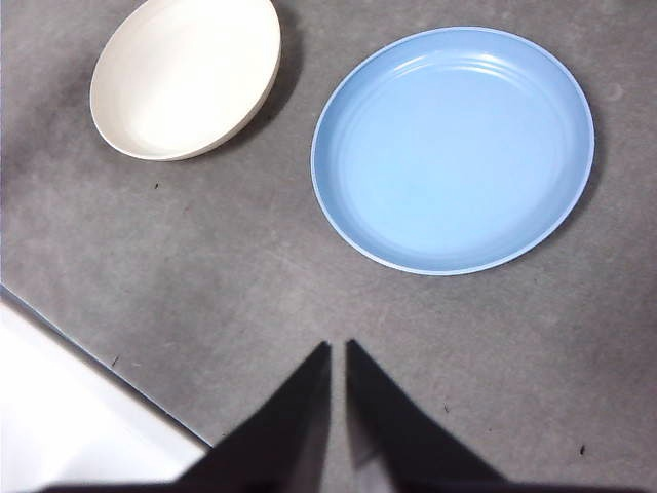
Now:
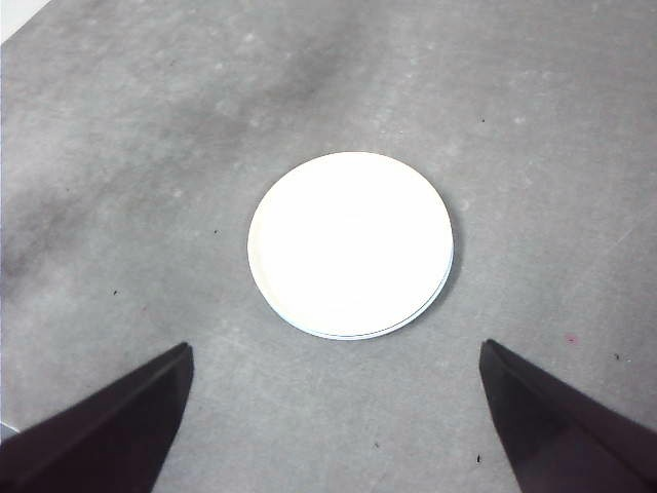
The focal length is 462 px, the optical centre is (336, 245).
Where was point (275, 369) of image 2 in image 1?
[329, 297]
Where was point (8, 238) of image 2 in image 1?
[50, 114]
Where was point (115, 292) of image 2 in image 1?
[156, 185]
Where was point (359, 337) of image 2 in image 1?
[438, 272]
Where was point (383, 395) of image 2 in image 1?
[461, 349]
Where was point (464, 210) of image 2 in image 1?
[614, 101]
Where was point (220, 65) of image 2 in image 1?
out of view
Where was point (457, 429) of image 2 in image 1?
[557, 408]
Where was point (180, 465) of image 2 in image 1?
[217, 392]
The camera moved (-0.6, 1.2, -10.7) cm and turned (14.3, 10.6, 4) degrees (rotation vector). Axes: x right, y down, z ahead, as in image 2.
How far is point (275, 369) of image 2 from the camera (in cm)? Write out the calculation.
Match in image 1: (329, 297)
Lens distortion: small
Without the rotation = (329, 297) rotated by (-14.3, -10.6, -4) degrees = (247, 426)
Shift in y = 426 - 369 = 57 px
Pixels from centre = 426 - 245 = 181 px
Depth = (focal length × move down - pixels from centre × move ahead) / shift = (462 × 1.2 - 181 × (-10.7)) / 57 = (554.4 - (-1936.7)) / 57 = 2491.1 / 57 = 43.7 cm
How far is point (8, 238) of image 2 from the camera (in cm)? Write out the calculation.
Match in image 1: (50, 114)
Lens distortion: small
Without the rotation = (50, 114) rotated by (-14.3, -10.6, -4) degrees = (-77, 248)
Shift in x = -77 - 8 = -85 px
Pixels from centre = -77 - 336 = -413 px
Depth = (focal length × move right - pixels from centre × move ahead) / shift = (462 × (-0.6) - (-413) × (-10.7)) / (-85) = (-277.2 - 4419.1) / (-85) = -4696.3 / (-85) = 55.3 cm
